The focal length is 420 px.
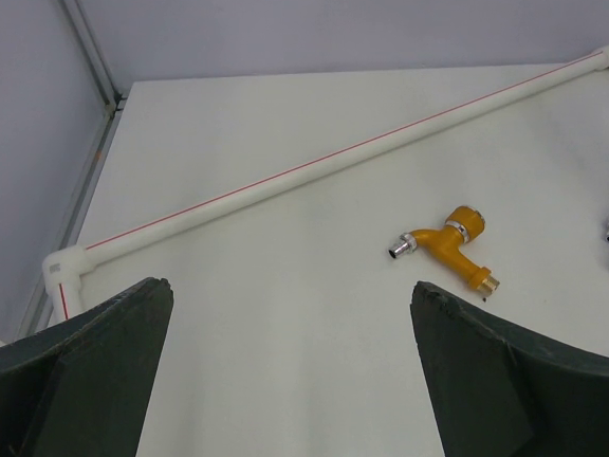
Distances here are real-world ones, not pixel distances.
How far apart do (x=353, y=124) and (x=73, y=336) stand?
0.569m

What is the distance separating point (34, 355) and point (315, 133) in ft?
1.821

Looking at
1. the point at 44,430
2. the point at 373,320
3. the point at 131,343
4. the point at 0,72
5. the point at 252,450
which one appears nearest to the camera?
the point at 44,430

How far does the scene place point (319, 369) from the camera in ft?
1.280

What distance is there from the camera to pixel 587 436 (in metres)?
0.062

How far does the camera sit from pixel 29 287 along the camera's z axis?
48.6 cm

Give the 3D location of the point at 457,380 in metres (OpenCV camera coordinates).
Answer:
(0.041, 0.040, 0.109)

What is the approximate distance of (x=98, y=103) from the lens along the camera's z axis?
686mm

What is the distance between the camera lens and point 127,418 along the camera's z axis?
11.0 cm

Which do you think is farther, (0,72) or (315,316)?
(0,72)

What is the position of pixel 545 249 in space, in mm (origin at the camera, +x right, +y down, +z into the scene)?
(273, 23, 471)

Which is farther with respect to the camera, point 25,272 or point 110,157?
point 110,157

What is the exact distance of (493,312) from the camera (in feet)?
1.389

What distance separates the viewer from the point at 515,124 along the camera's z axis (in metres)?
0.609

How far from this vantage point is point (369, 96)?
0.659 metres

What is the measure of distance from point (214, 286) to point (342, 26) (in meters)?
0.455

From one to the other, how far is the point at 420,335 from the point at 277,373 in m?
0.277

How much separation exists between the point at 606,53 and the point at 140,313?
2.729 feet

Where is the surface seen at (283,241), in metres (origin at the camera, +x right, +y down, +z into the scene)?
(-0.024, 0.016, 0.485)

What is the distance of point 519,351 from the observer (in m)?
0.083

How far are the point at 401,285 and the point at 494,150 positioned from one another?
264 mm

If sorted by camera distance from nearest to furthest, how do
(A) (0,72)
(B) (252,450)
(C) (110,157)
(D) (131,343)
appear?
(D) (131,343) → (B) (252,450) → (A) (0,72) → (C) (110,157)

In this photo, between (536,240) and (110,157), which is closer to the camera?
(536,240)
